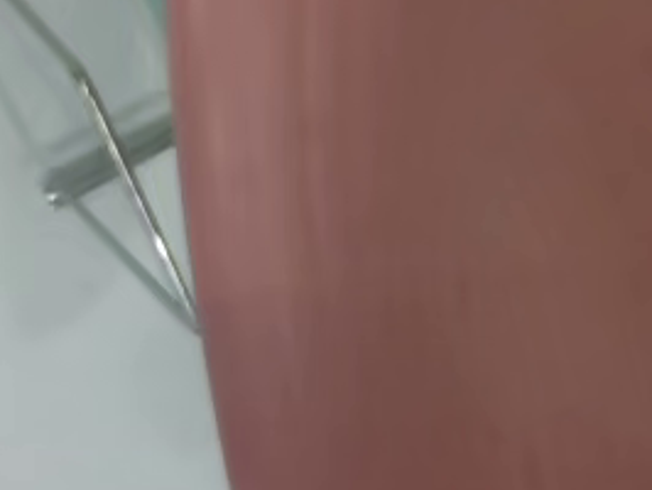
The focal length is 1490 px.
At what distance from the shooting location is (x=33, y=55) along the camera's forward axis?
1.189 feet

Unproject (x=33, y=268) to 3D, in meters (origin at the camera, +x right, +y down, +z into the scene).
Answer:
(-0.072, 0.006, 0.384)

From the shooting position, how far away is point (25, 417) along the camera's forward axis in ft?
1.31

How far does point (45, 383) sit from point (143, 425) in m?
0.03

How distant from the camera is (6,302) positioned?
385 millimetres

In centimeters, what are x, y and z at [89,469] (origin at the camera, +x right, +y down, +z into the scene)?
(-6.3, 6.1, 41.5)

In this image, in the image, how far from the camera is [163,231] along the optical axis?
0.40m

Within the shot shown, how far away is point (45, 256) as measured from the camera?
38.5cm

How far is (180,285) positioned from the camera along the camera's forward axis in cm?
40.1

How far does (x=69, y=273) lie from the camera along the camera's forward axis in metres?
0.39

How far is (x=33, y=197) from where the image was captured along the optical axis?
37.7 centimetres

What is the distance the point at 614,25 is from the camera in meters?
0.18

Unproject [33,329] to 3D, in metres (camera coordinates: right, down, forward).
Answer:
(-0.074, 0.021, 0.391)
